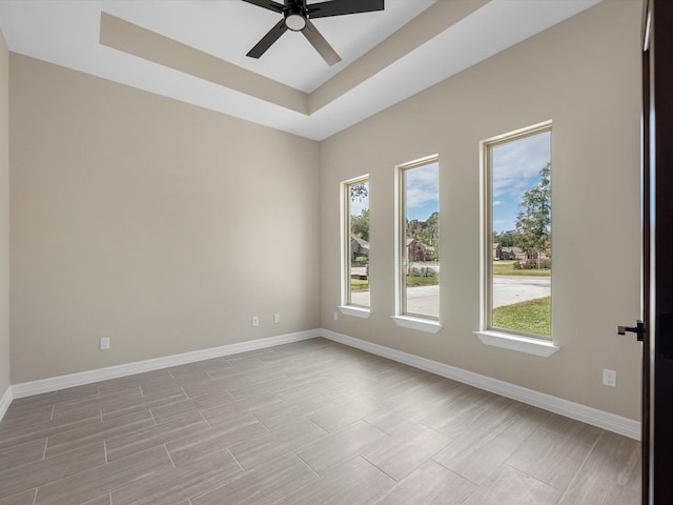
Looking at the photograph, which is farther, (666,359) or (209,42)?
(209,42)

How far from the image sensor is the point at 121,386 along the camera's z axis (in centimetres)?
319

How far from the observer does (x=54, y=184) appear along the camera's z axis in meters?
3.14

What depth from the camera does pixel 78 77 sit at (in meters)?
3.25

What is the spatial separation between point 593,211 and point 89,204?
4523 mm

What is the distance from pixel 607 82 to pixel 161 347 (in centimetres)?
480

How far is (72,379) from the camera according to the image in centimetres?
319

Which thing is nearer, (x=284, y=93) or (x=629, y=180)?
(x=629, y=180)

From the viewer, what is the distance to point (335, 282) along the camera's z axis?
4.93 m

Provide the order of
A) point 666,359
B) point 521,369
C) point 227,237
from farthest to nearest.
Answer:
point 227,237
point 521,369
point 666,359

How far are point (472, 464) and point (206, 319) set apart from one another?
3.25m

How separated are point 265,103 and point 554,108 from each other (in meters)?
3.00

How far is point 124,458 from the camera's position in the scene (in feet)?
6.84

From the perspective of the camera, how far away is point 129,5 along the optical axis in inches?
108

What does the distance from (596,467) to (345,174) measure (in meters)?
3.97

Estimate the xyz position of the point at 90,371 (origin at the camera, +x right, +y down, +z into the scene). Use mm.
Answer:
(-2483, 1207, 3291)

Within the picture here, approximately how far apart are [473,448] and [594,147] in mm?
2325

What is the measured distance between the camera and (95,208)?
334 centimetres

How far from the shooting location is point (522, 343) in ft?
9.13

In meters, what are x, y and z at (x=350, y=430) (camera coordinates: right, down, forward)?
(0.10, 1.31, 2.39)

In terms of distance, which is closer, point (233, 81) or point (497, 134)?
point (497, 134)

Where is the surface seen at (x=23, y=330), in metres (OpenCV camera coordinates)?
(-2.87, 0.72, 2.98)

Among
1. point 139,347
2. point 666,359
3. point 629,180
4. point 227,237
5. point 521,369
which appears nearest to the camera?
point 666,359
